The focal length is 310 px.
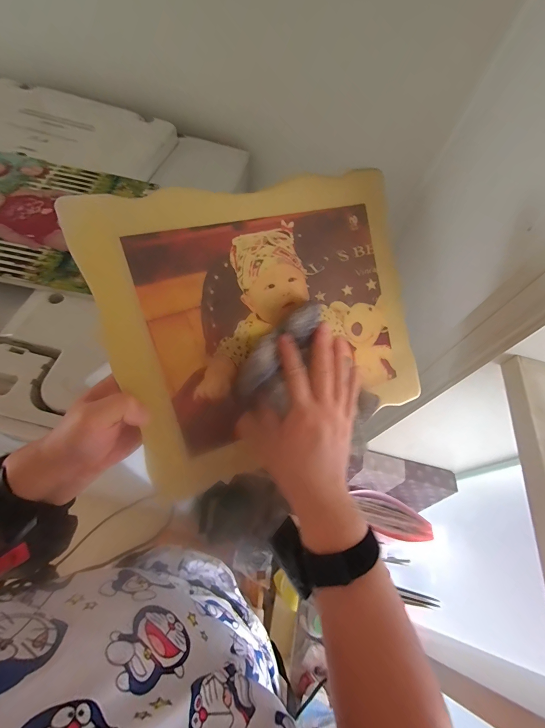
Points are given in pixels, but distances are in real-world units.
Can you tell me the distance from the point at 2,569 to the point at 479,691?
0.411 m

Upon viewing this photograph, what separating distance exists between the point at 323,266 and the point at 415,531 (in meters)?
0.675

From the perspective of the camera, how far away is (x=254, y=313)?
290mm

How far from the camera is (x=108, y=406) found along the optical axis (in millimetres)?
238

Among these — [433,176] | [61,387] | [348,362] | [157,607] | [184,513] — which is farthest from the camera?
[184,513]

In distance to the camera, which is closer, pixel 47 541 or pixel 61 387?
pixel 47 541

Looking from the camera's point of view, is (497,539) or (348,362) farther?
(497,539)

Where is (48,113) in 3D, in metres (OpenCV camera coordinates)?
(-0.426, -0.475, 0.580)

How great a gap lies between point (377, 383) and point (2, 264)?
0.491 metres

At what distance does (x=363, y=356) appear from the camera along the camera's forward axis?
342 millimetres

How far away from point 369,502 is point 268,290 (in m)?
0.636

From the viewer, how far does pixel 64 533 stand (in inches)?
10.27

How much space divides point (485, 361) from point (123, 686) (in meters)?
0.415

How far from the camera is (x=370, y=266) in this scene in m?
0.338

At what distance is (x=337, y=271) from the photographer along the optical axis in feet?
1.059

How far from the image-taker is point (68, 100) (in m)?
0.582

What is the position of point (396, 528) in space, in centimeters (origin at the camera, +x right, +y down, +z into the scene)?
(28.1, 37.3, 69.4)

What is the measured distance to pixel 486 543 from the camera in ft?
2.015

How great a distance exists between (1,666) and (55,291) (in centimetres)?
37.3

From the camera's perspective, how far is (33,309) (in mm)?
391

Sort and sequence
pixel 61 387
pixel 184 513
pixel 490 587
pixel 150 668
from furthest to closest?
pixel 184 513 > pixel 490 587 > pixel 61 387 > pixel 150 668

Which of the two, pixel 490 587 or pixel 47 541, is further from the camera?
pixel 490 587

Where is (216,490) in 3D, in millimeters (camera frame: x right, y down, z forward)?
(-290, 658, 1592)
